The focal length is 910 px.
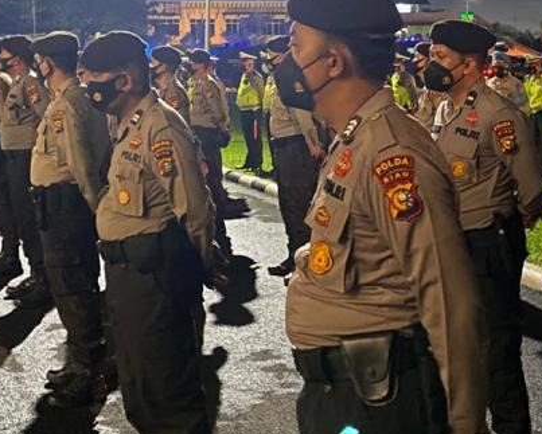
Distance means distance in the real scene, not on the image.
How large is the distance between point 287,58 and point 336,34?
0.29 metres

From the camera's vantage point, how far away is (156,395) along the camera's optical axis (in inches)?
164

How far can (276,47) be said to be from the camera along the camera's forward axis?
32.4 feet

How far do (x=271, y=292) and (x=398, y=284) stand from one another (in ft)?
18.6

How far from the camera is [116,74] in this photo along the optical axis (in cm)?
455

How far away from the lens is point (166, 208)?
14.1 ft

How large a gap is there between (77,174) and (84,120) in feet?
1.45

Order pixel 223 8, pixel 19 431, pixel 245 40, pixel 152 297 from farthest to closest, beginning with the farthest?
pixel 223 8, pixel 245 40, pixel 19 431, pixel 152 297

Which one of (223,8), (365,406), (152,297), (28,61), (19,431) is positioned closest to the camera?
(365,406)

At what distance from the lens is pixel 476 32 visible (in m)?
4.85

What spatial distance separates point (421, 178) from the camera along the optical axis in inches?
103

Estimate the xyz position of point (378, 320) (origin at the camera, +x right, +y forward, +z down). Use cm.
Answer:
(30, 258, 29)

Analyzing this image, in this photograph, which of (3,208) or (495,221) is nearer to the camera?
(495,221)

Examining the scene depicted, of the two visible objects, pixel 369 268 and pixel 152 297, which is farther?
pixel 152 297

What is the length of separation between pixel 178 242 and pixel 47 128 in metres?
2.45

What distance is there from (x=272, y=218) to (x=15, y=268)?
13.7 ft

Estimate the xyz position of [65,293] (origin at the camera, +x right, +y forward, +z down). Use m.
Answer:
(-1.35, 6.03, 0.50)

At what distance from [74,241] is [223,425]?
164cm

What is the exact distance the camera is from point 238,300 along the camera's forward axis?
800cm

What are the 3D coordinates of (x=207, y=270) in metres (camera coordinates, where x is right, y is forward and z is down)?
(-0.30, 4.41, 0.25)

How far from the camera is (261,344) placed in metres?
6.71

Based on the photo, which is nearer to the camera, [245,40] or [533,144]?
[533,144]

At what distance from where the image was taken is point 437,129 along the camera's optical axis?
16.0 feet
